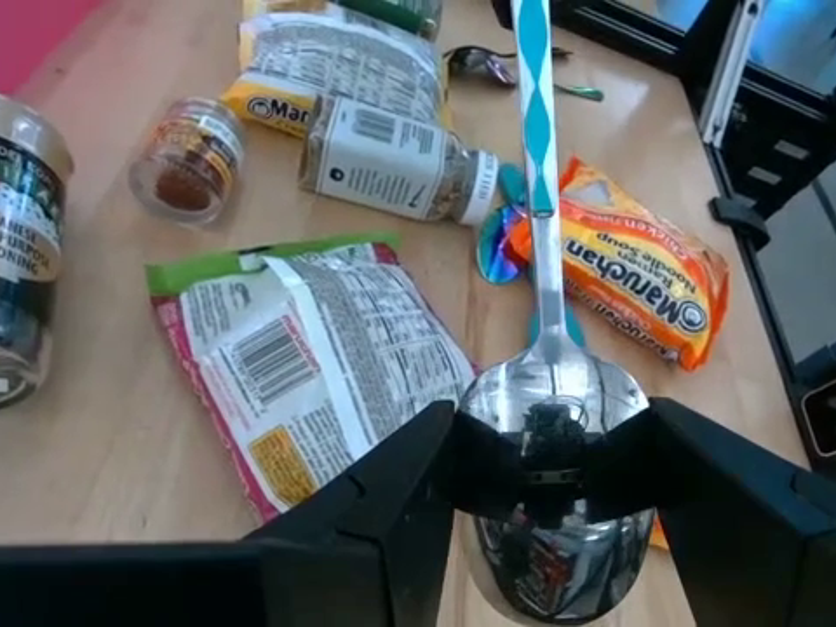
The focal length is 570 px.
To move the spice bottle @ <387, 162> onto the spot of the orange noodle pack by the shortest path, which way does it go in the image, right or left?
Right

Would choosing the packet @ <317, 350> be an error if the request was for whichever of the packet @ <317, 350> and the orange noodle pack is further left in the image?
No

If an ultrasonic sensor beside the lens pinged both, which echo would return first: the orange noodle pack or the packet @ <317, 350>?
The packet

